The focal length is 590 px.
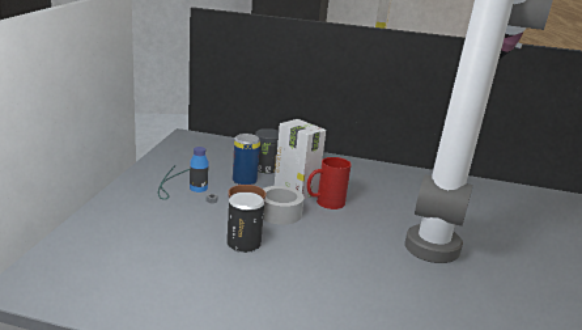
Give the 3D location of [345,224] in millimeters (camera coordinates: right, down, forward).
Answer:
(127, 141, 1398)

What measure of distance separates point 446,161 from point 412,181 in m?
0.43

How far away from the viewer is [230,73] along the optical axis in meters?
1.92

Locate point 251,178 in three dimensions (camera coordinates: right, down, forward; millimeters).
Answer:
(-103, 37, 1533)

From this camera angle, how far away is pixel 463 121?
1.22 metres

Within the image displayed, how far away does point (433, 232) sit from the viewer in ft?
4.19

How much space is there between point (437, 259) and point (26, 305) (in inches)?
32.35

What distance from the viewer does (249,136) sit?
60.04 inches

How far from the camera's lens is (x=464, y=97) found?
1211mm

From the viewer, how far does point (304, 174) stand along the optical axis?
1462 millimetres

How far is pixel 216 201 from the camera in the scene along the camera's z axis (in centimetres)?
143.3

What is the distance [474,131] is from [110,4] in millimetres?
1037

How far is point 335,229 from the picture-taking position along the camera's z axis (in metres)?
1.37

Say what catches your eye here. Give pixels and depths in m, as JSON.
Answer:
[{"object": "can", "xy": [246, 159], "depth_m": 1.505}, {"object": "box", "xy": [298, 155], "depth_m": 1.457}]

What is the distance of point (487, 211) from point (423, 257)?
1.117ft
